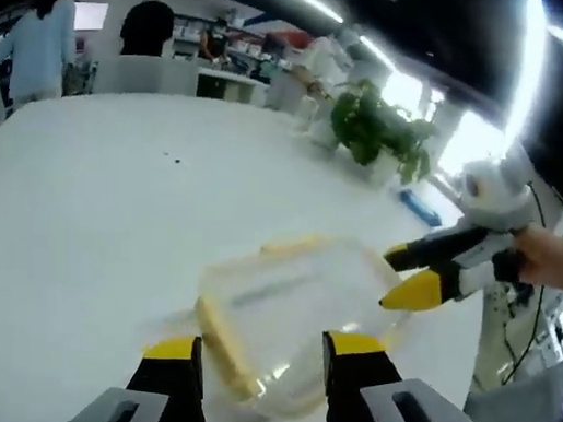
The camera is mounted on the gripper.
The picture puts pixel (340, 356) at a depth of 78 millimetres.
distance from pixel (435, 196) to pixel (78, 122) is roughly 1664 millimetres
The nearer to the camera, of pixel (361, 237) and pixel (435, 196), is pixel (361, 237).
